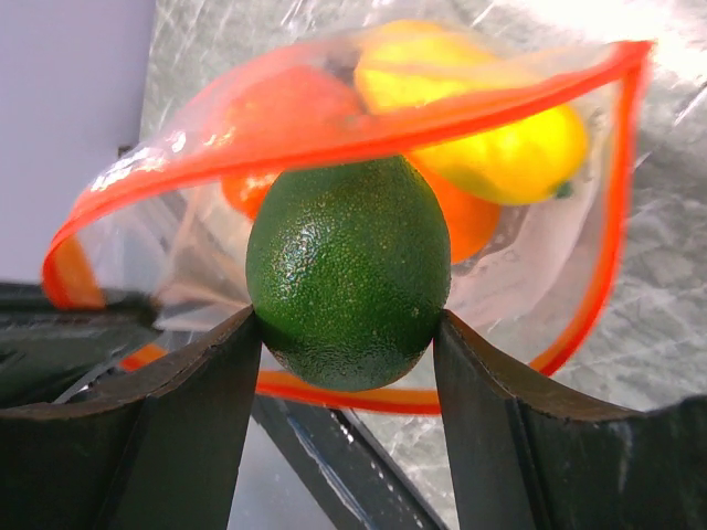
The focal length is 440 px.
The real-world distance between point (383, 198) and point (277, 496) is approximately 53.7 cm.
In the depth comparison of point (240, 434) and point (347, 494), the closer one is point (240, 434).
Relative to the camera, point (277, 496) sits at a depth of 54.1 cm.
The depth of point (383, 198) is 11.8 cm.
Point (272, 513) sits 56.4 cm from the camera.
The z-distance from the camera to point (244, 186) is 21.0 cm.
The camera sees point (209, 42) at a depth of 43.5 cm.
